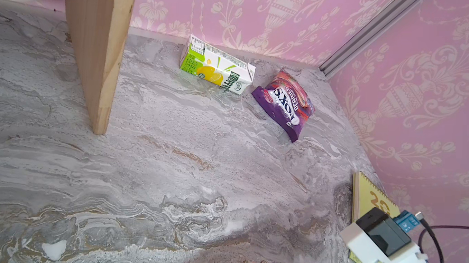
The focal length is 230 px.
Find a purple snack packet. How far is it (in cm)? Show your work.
Pixel: (285, 101)
Opposite edges: (270, 83), (304, 123)
Size in the image = sqrt((304 - 270)^2 + (123 - 83)^2) = 52 px
Actual size ≈ 11.0 cm
Depth = focal length * actual size / size in the image = 230 * 11.0 / 52 = 48.7 cm
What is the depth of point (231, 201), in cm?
36.5
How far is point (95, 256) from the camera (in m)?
0.253
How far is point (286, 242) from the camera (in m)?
0.385
